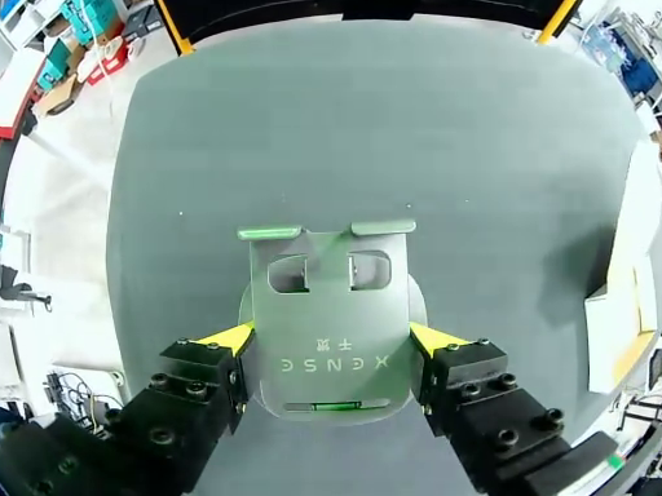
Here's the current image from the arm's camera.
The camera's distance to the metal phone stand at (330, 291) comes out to 103 mm.
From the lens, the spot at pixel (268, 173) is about 244 mm away.
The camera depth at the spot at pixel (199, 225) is 233 mm.
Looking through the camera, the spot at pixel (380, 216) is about 239 mm away.
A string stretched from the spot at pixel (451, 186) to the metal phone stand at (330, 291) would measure 202 mm.
